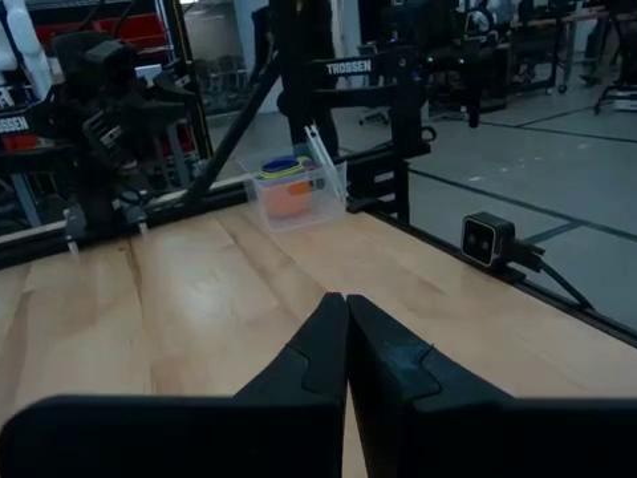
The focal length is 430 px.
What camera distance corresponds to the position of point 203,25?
4.91 meters

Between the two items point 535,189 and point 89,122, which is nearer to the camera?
point 89,122

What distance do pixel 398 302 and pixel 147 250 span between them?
387 millimetres

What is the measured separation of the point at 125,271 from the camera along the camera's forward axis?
569 mm

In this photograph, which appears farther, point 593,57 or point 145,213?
point 593,57

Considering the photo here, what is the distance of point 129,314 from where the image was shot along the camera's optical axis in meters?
0.47

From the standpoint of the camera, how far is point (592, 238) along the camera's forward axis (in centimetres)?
224.2

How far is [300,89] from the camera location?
751 mm

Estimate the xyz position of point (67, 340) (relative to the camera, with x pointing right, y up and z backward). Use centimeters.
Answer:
(-25.8, -10.4, -43.5)

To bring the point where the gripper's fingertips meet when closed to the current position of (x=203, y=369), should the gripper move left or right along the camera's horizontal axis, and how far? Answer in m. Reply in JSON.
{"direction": "left", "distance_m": 0.108}

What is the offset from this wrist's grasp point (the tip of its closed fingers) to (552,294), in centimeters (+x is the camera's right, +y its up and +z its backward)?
(20.8, -3.1, -28.7)

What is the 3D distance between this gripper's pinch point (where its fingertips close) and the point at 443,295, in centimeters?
34.1

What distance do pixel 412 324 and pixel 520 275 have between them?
4.97 inches

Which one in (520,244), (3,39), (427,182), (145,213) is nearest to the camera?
(520,244)

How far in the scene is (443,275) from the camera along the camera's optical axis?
46.1 centimetres

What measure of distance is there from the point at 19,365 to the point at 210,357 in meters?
0.19

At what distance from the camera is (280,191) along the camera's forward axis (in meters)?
0.60

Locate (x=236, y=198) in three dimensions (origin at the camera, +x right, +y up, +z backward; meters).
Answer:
(-0.145, 0.072, -0.763)

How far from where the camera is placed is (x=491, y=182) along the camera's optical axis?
3178 mm

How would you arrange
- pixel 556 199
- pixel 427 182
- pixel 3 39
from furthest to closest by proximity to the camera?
pixel 427 182 > pixel 556 199 > pixel 3 39

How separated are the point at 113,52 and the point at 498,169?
3379 mm

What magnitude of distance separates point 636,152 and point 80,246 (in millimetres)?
4005

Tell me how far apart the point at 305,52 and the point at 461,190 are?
2.61 m

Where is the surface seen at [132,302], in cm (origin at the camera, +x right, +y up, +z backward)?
(-21.4, -7.3, -49.0)

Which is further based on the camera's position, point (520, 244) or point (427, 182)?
point (427, 182)

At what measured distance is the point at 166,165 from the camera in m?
3.46

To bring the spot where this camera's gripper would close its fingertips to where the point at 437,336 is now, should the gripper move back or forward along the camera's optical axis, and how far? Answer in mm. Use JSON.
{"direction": "forward", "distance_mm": 264}
